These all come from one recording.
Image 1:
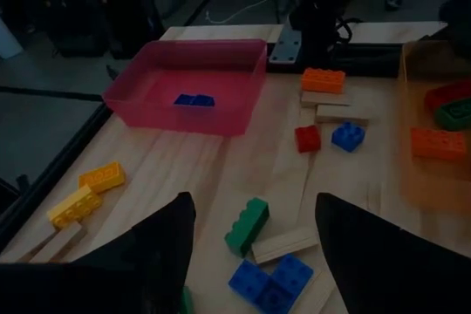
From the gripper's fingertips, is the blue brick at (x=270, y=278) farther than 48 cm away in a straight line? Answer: No
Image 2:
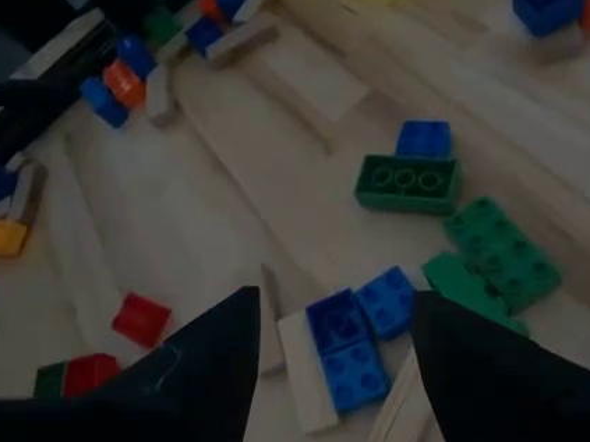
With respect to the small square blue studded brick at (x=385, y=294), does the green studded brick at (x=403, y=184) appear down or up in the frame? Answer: up
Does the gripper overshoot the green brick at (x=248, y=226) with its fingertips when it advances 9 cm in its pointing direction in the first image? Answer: No
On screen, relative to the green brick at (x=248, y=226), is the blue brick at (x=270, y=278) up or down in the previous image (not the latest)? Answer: down
